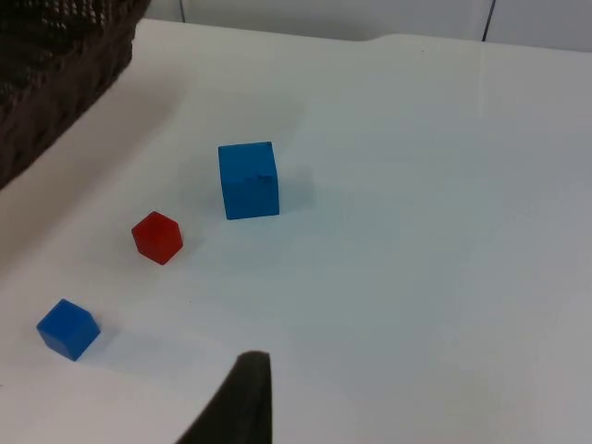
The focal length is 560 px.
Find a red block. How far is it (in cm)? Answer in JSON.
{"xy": [157, 235], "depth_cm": 47.1}
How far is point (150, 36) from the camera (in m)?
0.73
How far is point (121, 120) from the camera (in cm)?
61.4
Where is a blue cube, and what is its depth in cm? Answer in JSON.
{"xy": [247, 166], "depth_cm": 49.3}
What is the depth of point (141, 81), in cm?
66.2
